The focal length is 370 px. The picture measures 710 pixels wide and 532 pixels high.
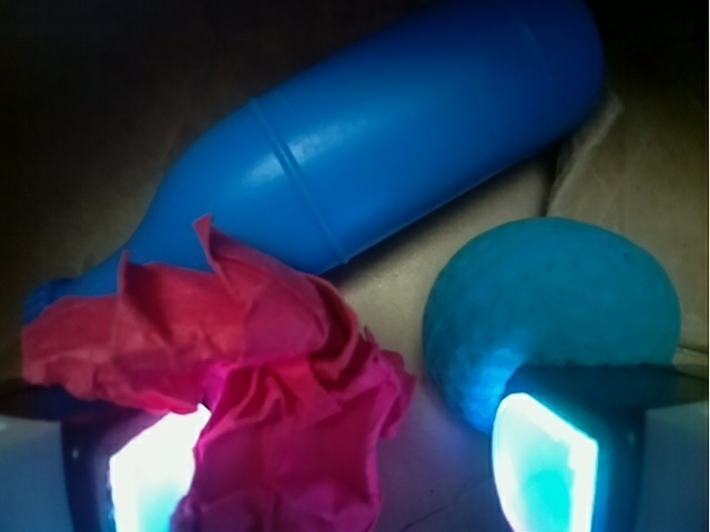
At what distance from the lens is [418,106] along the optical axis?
55 mm

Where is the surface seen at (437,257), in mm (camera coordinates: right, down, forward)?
(21, -3, 75)

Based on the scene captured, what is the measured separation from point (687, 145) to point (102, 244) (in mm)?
132

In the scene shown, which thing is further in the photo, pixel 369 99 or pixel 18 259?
pixel 18 259

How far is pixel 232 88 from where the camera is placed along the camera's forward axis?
83mm

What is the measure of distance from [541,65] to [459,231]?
32mm

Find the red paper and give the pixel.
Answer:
(277, 376)

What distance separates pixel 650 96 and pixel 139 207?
11.8cm

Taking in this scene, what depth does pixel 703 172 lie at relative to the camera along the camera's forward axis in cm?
6.9

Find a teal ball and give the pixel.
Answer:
[555, 300]

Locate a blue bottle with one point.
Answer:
(389,144)

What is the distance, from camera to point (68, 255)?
0.269 feet

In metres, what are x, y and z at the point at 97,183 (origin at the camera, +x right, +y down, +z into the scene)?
(-0.057, -0.021, 0.084)

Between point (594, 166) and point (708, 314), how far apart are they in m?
0.037

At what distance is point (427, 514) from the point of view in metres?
0.068

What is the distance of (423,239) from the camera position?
0.249 feet

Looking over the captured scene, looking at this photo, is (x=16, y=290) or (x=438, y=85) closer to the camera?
(x=438, y=85)

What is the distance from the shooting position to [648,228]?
0.223 ft

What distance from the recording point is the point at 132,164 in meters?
0.084
